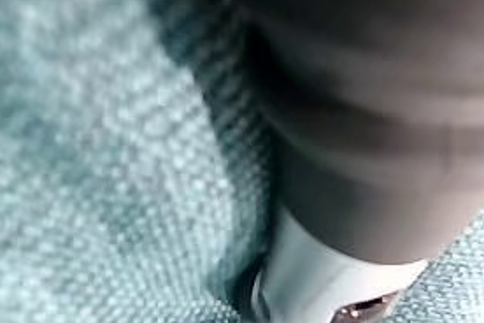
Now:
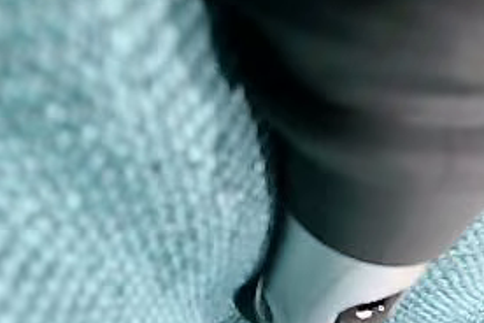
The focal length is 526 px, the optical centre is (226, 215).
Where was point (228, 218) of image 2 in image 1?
moved
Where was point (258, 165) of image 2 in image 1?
moved
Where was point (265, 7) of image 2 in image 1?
on the gripper
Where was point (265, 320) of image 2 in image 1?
on the gripper
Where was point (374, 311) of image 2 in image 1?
on the gripper
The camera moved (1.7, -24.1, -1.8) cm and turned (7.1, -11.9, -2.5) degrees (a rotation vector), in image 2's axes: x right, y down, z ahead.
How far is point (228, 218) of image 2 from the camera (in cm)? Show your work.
Match in image 1: it moved, so can't triangulate
Depth ≈ 7.1 cm
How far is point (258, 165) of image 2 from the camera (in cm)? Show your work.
Match in image 1: it moved, so can't triangulate
Depth ≈ 7.1 cm
